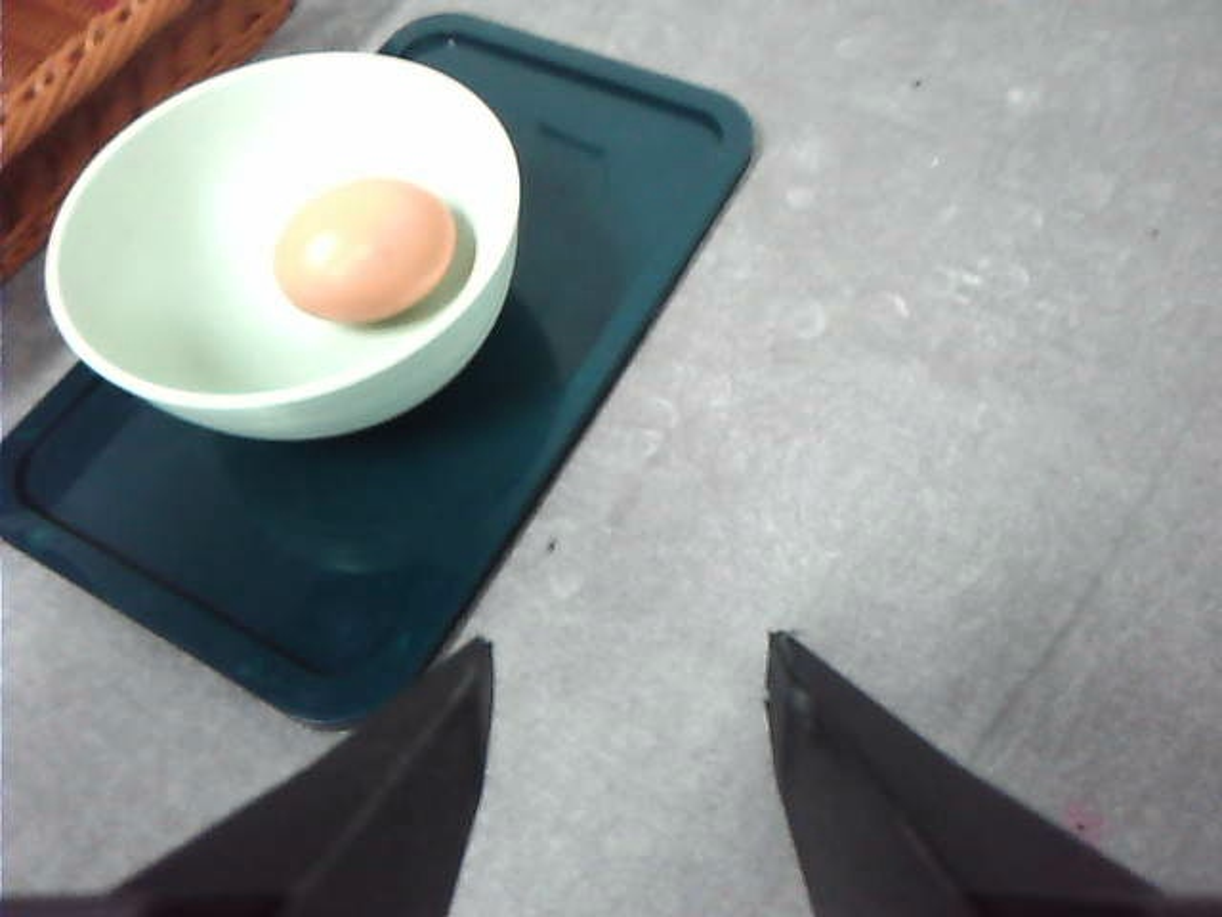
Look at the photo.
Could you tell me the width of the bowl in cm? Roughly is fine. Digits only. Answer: 13
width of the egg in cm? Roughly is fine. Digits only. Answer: 6
